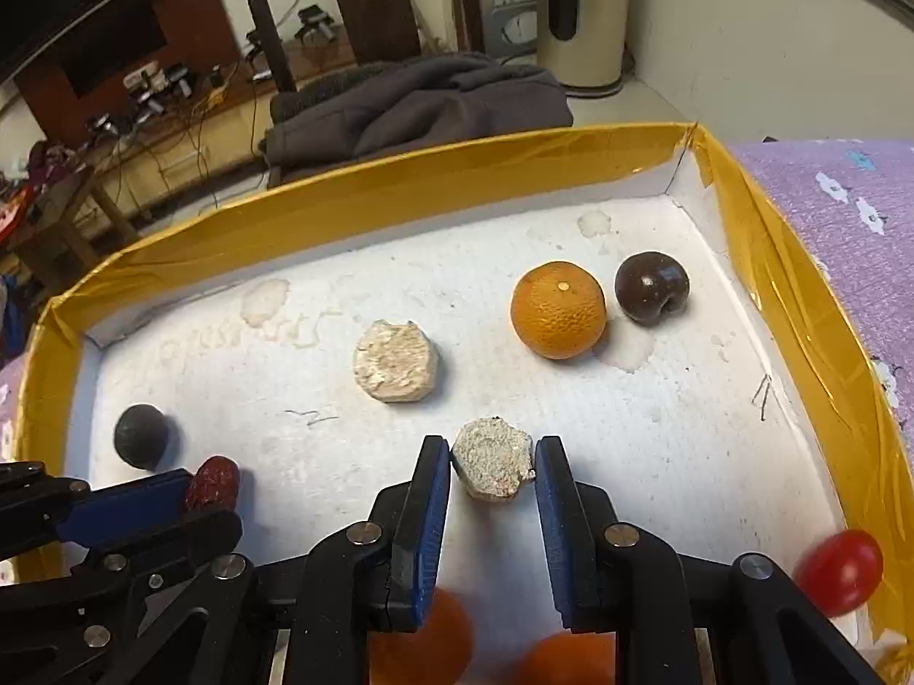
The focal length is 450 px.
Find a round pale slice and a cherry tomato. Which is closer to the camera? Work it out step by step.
Round pale slice: pixel (396, 360), depth ≈ 14.3 cm
Cherry tomato: pixel (838, 569), depth ≈ 9.2 cm
Compare the depths: 9.2 < 14.3
Closer to the camera: cherry tomato
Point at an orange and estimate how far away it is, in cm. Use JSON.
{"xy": [557, 310], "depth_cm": 13.8}
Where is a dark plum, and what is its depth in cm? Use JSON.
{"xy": [651, 288], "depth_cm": 14.9}
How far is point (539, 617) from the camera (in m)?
0.115
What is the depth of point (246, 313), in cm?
17.2
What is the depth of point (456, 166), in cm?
16.0
